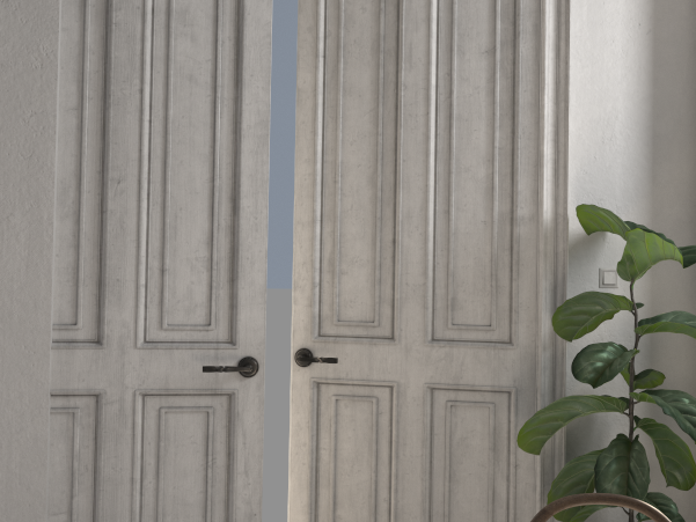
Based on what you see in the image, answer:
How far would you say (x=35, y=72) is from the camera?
3.86m

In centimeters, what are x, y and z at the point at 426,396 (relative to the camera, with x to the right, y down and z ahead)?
(32, 55, 421)

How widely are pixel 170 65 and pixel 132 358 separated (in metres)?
1.12

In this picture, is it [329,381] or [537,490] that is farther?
[329,381]

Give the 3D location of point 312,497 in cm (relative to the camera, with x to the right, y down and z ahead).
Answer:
(-15, 99, 436)

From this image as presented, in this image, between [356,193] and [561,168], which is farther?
[356,193]

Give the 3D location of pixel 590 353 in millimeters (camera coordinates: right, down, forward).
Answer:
(854, 327, 3592)

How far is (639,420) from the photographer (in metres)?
3.72

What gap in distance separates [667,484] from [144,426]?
6.51ft

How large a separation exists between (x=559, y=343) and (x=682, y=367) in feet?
1.77

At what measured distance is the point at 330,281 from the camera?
171 inches

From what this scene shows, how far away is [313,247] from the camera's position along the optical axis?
4349 mm

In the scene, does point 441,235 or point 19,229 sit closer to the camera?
point 19,229

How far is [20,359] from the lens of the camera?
3864 millimetres

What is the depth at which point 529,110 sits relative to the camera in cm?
408

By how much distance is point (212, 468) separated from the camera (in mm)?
3976

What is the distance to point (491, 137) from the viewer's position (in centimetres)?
415

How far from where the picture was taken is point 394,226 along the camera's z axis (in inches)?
168

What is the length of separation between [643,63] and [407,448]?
185 centimetres

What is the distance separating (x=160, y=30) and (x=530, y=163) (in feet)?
5.05

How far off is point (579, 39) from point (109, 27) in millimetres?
1843
